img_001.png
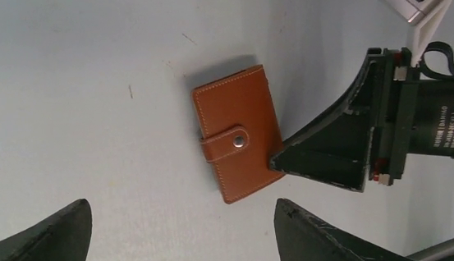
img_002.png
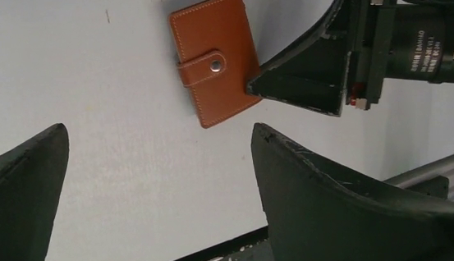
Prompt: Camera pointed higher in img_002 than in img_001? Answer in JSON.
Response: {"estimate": "no"}

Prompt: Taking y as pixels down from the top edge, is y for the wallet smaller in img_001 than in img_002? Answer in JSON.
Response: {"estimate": "no"}

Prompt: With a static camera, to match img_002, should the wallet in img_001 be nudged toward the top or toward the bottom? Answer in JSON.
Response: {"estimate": "toward the top"}

